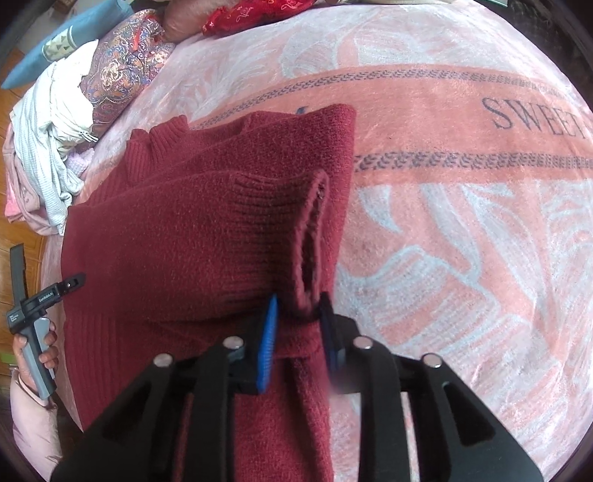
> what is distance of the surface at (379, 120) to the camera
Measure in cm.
It's 15 cm away.
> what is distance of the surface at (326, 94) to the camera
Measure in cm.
It's 18 cm away.
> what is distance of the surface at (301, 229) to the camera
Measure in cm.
It's 11 cm away.
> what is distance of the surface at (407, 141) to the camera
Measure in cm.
It's 14 cm away.
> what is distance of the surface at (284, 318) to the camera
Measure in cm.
It's 12 cm away.
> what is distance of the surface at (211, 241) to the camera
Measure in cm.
It's 14 cm away.
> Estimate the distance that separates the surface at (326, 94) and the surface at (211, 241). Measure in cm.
Estimated: 16 cm.
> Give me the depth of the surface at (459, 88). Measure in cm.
I'd say 14 cm.
